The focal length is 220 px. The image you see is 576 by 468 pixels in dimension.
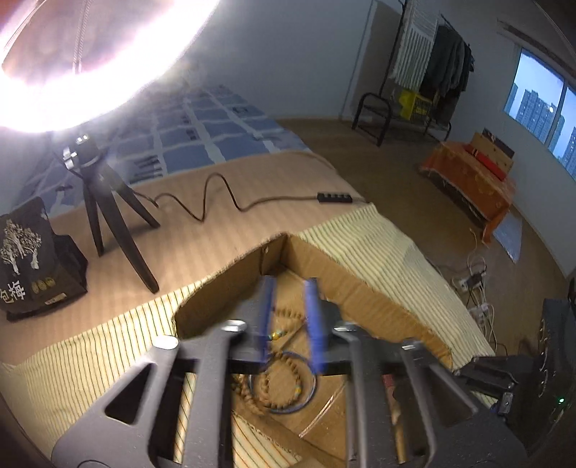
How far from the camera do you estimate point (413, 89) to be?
144.5 cm

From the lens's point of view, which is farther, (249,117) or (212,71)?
(212,71)

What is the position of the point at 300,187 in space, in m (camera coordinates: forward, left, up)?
(0.432, -0.023, 0.078)

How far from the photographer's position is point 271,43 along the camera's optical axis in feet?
3.663

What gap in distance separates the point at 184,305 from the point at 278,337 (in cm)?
10.7

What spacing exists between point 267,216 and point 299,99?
1579 mm

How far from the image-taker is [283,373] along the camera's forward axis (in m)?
0.195

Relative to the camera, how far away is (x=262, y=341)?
0.230ft

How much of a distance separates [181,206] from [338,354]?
0.355m

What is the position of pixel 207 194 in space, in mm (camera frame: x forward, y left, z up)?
(376, 145, 58)

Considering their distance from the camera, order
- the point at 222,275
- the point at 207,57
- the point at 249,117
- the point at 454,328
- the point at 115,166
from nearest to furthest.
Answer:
the point at 222,275, the point at 454,328, the point at 115,166, the point at 249,117, the point at 207,57

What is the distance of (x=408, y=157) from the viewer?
61.64 inches

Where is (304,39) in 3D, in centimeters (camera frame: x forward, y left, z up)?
(117.2, -11.8, 136.1)

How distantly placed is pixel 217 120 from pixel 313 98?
124.9 centimetres

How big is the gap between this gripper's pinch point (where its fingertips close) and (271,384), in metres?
0.137

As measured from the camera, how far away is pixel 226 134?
59.1cm

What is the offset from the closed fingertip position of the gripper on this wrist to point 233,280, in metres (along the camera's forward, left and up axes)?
(0.095, 0.058, -0.021)

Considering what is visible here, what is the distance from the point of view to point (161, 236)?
301 millimetres

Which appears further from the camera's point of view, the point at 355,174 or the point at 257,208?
the point at 355,174

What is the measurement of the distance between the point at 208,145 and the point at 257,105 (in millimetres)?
1143

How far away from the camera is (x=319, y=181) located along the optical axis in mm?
460

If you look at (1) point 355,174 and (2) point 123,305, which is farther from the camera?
(1) point 355,174

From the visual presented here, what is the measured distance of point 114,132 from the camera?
0.554 m

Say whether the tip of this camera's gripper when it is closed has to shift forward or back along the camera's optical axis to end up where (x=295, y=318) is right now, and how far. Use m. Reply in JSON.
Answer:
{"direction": "forward", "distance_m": 0.109}

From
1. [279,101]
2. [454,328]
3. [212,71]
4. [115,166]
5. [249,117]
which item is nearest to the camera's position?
[454,328]

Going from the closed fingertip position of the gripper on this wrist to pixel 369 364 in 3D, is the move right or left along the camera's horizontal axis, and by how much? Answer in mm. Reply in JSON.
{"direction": "right", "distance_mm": 25}

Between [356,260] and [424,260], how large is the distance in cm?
15.6
